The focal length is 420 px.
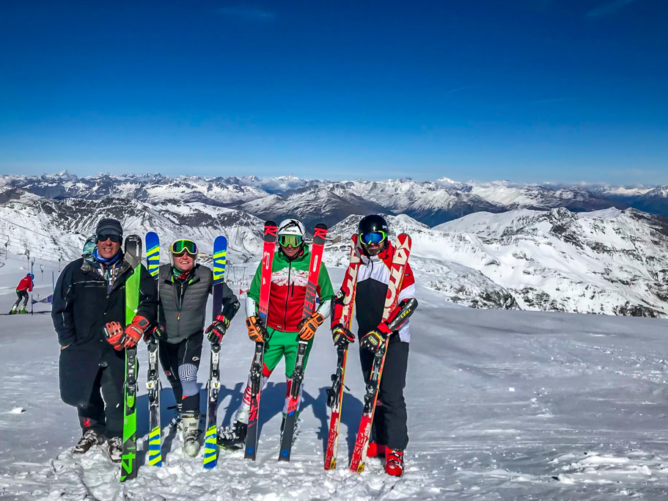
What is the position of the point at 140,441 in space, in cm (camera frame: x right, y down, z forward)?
(-288, 286, 636)

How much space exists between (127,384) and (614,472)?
6649 mm

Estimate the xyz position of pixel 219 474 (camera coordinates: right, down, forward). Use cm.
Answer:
(-152, 299, 565)

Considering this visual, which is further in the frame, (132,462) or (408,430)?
(408,430)

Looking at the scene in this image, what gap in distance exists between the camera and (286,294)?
641cm

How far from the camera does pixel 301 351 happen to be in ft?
20.4

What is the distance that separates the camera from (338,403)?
6288 millimetres

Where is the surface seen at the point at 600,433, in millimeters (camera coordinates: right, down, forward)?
(4714, 3228, 7312)

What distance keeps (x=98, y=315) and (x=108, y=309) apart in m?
0.14

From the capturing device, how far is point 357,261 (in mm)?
6262

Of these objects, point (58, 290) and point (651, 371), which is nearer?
point (58, 290)

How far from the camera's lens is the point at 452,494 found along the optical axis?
5277 millimetres

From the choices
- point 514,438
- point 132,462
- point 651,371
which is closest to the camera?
point 132,462

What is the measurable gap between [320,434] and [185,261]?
379 cm

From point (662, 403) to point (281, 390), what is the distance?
8246 millimetres

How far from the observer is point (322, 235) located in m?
6.38

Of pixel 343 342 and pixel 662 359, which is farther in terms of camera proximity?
pixel 662 359

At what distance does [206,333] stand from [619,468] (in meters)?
6.00

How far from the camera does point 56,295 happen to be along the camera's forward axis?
18.6 ft

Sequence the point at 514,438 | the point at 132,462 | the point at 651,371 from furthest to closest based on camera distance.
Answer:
the point at 651,371, the point at 514,438, the point at 132,462

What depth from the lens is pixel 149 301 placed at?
5907 millimetres

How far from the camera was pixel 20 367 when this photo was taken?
10.4m

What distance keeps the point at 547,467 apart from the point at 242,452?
4420 millimetres
